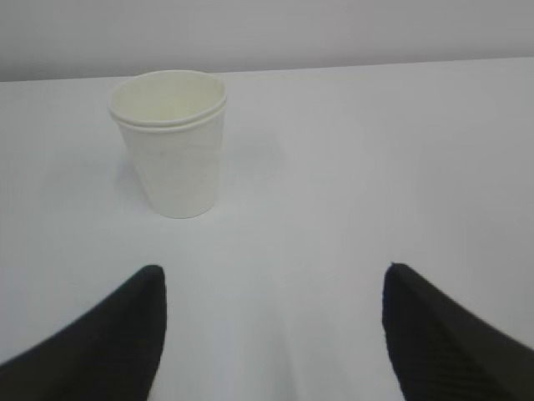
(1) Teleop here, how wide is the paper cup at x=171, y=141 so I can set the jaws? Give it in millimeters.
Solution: 62
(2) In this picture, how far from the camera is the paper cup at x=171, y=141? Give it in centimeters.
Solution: 24.6
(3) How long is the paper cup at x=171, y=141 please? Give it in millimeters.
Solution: 99
